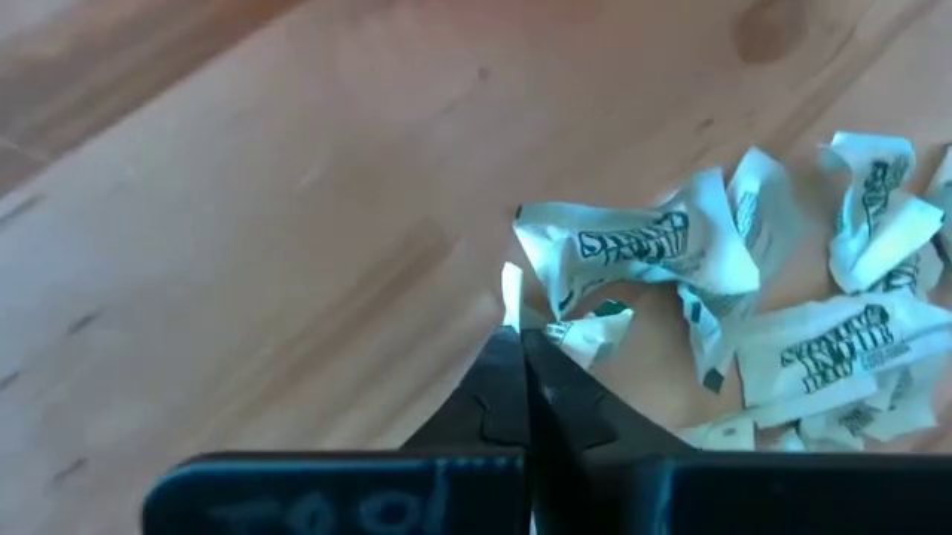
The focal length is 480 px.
> Looking from the bottom of the picture upward, is the stray packet at pixel [592, 245] seen later than the sweetener packet at pixel [811, 344]?
yes
> From which side should air be blown at the sweetener packet at pixel [811, 344] to move it toward the photo's middle, right or left?
right
> If the image is covered over from the bottom upward, is the stray packet at pixel [592, 245] hidden before the sweetener packet at pixel [811, 344]?
no
